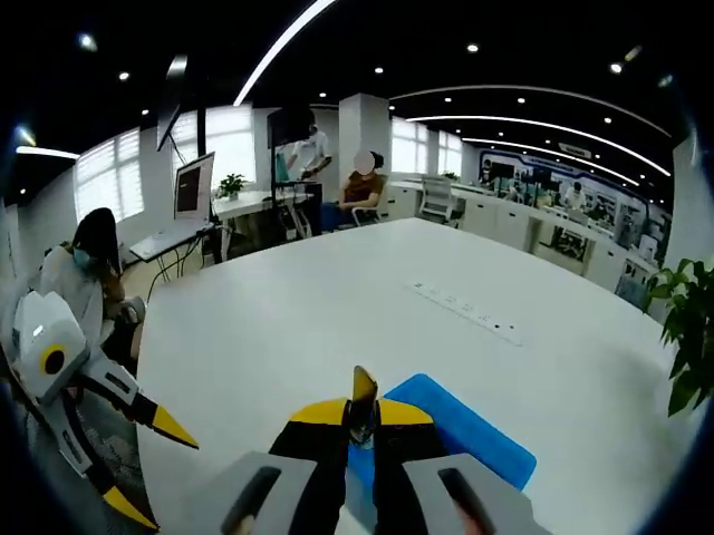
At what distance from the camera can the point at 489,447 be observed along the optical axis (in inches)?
6.38

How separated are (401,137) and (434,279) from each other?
505.5 centimetres

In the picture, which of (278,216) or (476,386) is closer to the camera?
(476,386)

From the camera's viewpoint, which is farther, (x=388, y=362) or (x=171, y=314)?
(x=171, y=314)

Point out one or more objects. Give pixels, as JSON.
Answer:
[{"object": "tweezers", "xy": [364, 389]}]

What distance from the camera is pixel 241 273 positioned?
575 mm

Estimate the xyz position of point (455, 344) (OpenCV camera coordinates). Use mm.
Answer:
(151, 100, 344)

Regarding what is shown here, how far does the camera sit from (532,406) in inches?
8.66

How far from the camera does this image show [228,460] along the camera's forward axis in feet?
0.55

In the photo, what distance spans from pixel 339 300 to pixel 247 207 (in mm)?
1835

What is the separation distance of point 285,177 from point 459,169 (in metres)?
5.24

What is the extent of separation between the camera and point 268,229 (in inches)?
94.00

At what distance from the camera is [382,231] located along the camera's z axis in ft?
2.92

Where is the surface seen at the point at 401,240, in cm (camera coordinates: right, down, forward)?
(14.0, -14.4, 79.6)

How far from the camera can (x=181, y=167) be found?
0.66 meters

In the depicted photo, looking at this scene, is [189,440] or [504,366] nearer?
[189,440]

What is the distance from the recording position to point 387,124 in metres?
3.72

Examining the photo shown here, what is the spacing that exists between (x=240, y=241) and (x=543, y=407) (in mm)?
2685
